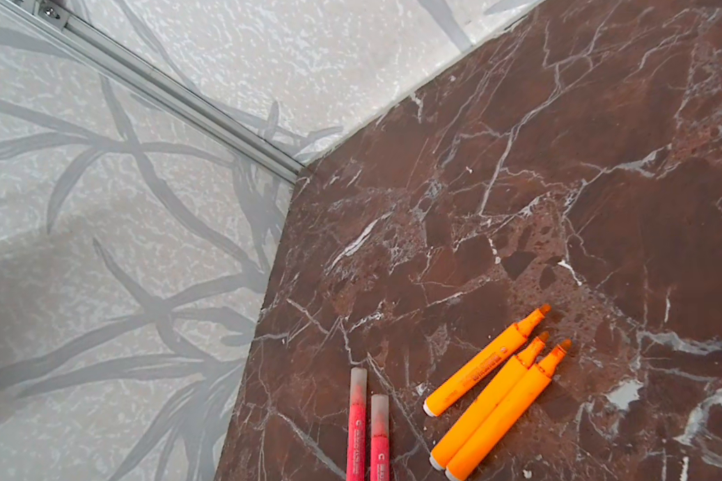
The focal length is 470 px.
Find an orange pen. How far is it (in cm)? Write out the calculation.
Pixel: (508, 342)
Opposite edges: (426, 412), (549, 307)
Apparent span = √((549 - 426)² + (412 - 307)²) = 162 px
Actual span ≈ 12.1 cm
Distance from the camera = focal length · actual span / apparent span = 470 · 12.1 / 162 = 35.1 cm
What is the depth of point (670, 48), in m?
0.336
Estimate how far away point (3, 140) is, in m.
0.575
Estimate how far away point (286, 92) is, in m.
0.686
